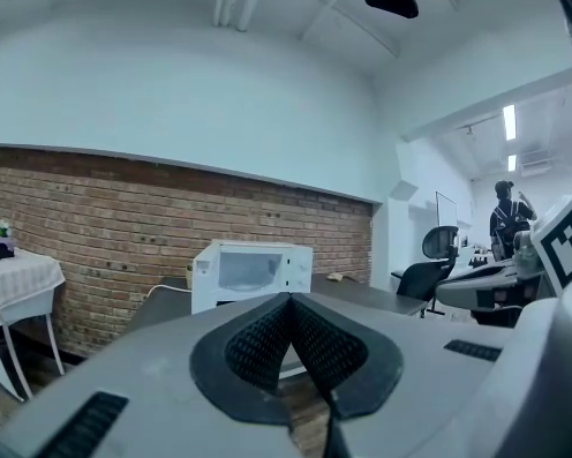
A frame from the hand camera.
camera to the spot at pixel (370, 67) distance pls
Report lengths in centimeters. Format: JSON Answer: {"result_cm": 149}
Report the point-to-point distance between the spot at pixel (299, 80) and the microwave at pixel (251, 269). Report lengths in centimeters. Format: JSON Answer: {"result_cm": 151}
what depth is the spot at pixel (430, 105) at
Report lengths in centimeters. Format: JSON Answer: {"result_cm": 112}
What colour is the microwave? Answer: White
depth check: the spot at pixel (415, 166) beyond the microwave at pixel (251, 269)? Format: JSON Answer: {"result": true}
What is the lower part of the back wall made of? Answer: Brick
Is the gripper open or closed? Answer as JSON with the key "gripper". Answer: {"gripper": "closed"}
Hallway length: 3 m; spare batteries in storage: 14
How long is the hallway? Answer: 3 m
